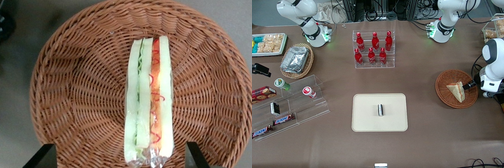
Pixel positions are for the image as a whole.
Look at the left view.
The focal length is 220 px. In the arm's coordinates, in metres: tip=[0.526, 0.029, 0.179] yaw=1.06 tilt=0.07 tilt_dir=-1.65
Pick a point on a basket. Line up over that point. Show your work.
Basket: at (69, 94)
Spot straight below the gripper: (143, 109)
Gap right in the image ≈ -0.122 m
Gap up in the image ≈ -0.012 m, ignoring height (the point only appears above the landing spot because of the viewpoint)
Image right, in the arm's axes = (cos(yaw), sin(yaw)) = (cos(1.06), sin(1.06)) = (0.489, 0.872)
Image up, in the arm's axes = (-sin(yaw), cos(yaw)) = (-0.872, 0.489)
Move = gap right × image right + gap up × image up = -0.122 × (0.489, 0.872) + (-0.012) × (-0.872, 0.489) = (-0.049, -0.112) m
Goal = tip + move = (0.526, 0.029) + (-0.049, -0.112) = (0.477, -0.083) m
Distance to move = √((-0.049)² + (-0.112)²) = 0.122 m
Lined up already (within 0.02 m)? 0.122 ≥ 0.02, so no
